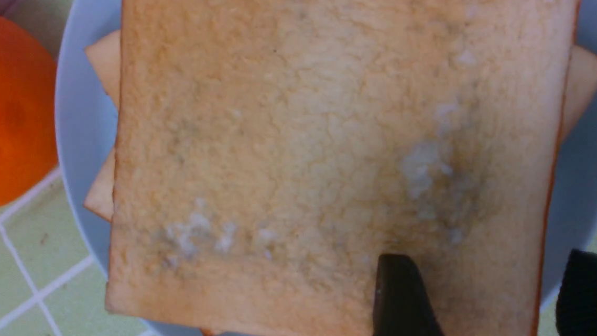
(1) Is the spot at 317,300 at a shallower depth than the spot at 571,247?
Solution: Yes
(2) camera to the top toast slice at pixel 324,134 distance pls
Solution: 114 mm
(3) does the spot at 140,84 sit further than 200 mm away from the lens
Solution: No
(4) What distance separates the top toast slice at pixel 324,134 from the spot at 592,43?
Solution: 93 mm
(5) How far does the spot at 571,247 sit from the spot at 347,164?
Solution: 83 mm
